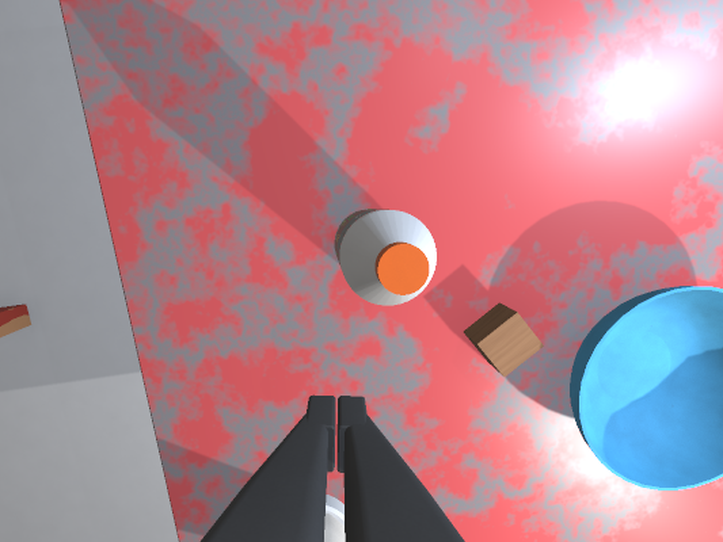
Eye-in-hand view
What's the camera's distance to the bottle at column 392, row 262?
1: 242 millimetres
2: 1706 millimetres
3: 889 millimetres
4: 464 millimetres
1
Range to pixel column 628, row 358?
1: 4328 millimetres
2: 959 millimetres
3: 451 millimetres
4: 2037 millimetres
3
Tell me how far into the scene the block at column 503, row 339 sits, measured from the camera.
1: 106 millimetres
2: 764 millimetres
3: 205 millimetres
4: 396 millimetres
4
